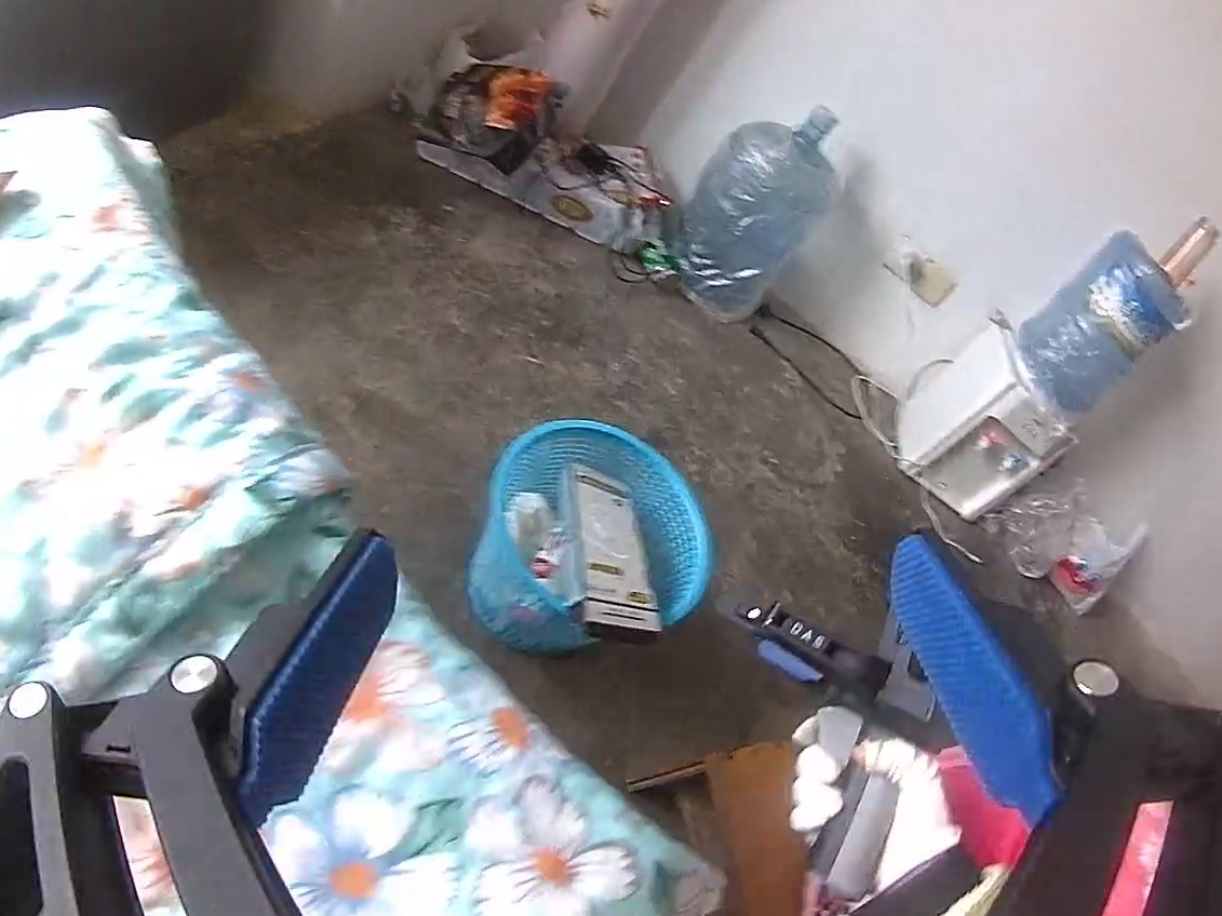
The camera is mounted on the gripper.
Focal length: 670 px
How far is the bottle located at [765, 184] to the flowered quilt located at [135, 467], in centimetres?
120.9
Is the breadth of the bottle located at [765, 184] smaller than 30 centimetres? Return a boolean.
True
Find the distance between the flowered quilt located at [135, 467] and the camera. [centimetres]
21.8
